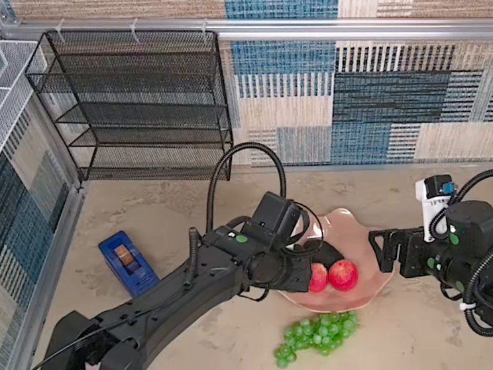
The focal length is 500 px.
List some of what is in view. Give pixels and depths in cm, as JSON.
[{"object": "green grape bunch", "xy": [322, 333], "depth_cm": 90.0}]
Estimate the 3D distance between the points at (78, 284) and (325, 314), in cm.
51.5
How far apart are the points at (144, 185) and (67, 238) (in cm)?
21.0
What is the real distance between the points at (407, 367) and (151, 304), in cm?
56.4
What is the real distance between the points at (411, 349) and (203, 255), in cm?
50.4
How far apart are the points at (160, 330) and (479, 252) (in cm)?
37.7
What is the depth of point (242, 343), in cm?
95.2
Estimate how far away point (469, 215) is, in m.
0.613
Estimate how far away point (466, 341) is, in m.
0.951
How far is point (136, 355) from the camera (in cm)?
46.3
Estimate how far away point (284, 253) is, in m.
0.769
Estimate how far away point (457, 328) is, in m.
0.965
